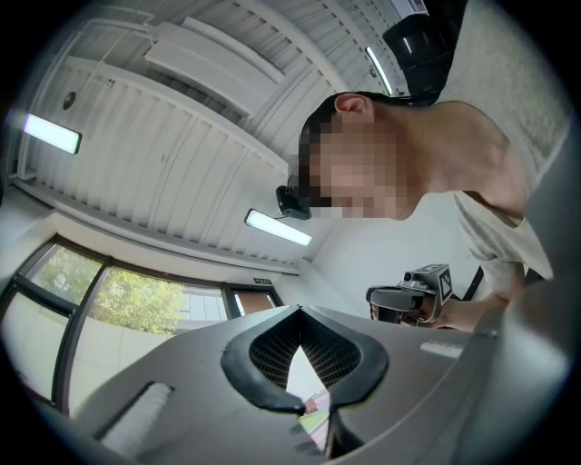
> Figure out the depth difference between the point at (329, 232) and the closer point at (178, 256)
No need to be exact.
145 cm
> Does the camera see the point at (272, 253) at a greater distance than the point at (283, 116)?
yes
> How far away does the point at (315, 226) sit from the point where this was shot? No need to be exact.
253 cm
> Please verify whether the lens is less than 57 cm from the point at (206, 134).
no
